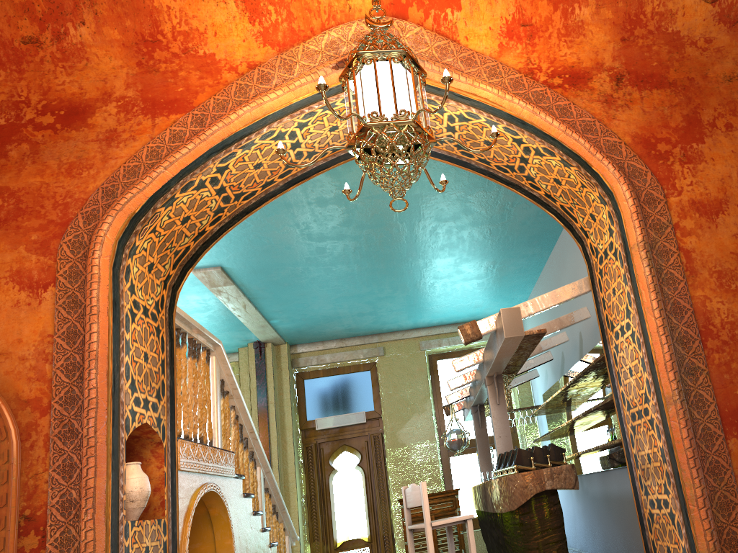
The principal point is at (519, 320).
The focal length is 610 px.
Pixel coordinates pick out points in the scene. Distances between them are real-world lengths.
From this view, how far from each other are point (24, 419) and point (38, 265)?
39.2 inches

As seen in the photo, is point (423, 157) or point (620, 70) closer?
point (423, 157)

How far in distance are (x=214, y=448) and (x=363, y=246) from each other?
322cm

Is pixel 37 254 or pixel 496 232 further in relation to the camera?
pixel 496 232

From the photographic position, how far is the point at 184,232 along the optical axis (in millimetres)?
4840

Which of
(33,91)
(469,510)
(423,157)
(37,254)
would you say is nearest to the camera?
(423,157)

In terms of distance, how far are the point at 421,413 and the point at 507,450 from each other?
5486 millimetres

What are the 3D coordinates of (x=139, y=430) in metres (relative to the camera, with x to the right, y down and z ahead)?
(-2.69, 0.79, 4.40)

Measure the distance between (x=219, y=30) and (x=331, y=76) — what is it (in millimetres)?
831

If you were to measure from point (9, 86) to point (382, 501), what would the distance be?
8.70 metres

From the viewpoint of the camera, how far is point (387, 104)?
338 centimetres

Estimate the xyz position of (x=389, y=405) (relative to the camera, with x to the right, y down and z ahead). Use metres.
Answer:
(-2.40, 1.62, 11.67)

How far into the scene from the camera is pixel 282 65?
14.8 ft

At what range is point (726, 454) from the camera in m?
4.22

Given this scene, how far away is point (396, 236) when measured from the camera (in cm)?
783

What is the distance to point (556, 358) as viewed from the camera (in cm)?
985

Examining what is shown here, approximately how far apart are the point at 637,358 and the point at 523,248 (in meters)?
4.53

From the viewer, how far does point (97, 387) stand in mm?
3749

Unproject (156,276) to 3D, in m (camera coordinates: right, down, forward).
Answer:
(-2.79, -0.34, 4.73)

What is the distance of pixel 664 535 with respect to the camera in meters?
4.62

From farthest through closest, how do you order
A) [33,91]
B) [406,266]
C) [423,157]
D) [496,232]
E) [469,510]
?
[469,510]
[406,266]
[496,232]
[33,91]
[423,157]

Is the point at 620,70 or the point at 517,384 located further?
the point at 517,384

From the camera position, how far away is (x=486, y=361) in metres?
6.56
